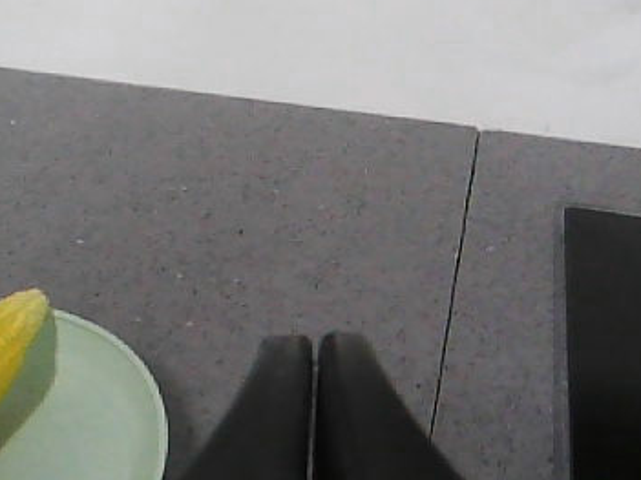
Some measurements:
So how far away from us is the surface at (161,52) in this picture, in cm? It's roughly 69.8 cm from the lens.
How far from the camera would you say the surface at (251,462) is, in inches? Estimated at 3.3 in.
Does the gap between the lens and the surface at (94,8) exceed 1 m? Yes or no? No.
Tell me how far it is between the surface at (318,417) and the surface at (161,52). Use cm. Roughly 63.5 cm in a straight line.
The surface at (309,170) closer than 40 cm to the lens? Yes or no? No.
